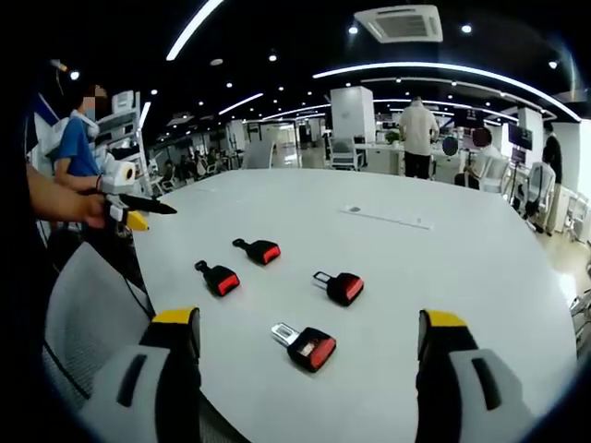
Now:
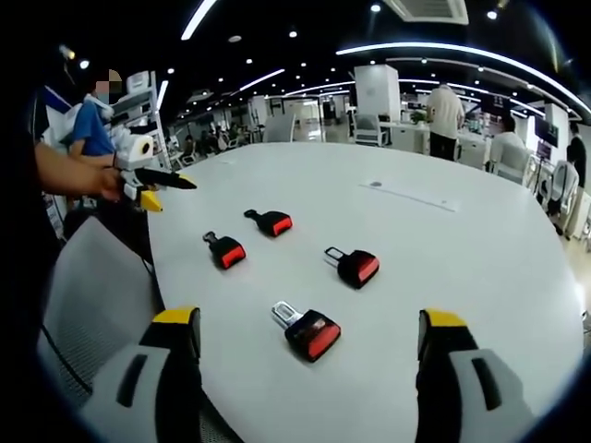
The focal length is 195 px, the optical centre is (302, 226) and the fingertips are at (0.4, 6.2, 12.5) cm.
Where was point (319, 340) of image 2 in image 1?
[318, 352]
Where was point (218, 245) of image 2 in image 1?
[212, 273]
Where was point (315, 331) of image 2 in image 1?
[314, 345]
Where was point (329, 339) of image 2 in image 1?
[327, 351]
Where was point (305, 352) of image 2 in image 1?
[306, 364]
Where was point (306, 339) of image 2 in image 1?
[306, 352]
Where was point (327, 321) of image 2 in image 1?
[323, 335]
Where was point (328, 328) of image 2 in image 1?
[325, 341]
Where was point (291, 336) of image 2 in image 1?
[293, 351]
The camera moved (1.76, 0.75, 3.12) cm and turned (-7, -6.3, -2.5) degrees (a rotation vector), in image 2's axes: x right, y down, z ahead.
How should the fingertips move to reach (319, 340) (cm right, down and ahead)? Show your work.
Match in image 1: (318, 352)
Lens distortion: too large to triangulate
Depth by eye ≈ 17.7 cm
Right of the camera ≈ 1.8 cm
Down from the camera ≈ 11.8 cm
Offset = (right, down, depth) - fingertips = (1.8, 11.8, 17.7) - (0.4, 6.2, 12.5) = (1.4, 5.6, 5.2) cm
If I closed now, would that point be between the fingertips? no
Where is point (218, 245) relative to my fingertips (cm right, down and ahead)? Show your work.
Match in image 1: (212, 273)
Lens distortion: too large to triangulate
Depth by eye ≈ 33.9 cm
Right of the camera ≈ -15.7 cm
Down from the camera ≈ 3.5 cm
Offset = (right, down, depth) - fingertips = (-15.7, 3.5, 33.9) - (0.4, 6.2, 12.5) = (-16.1, -2.7, 21.4) cm
If I closed now, would that point be between the fingertips? no
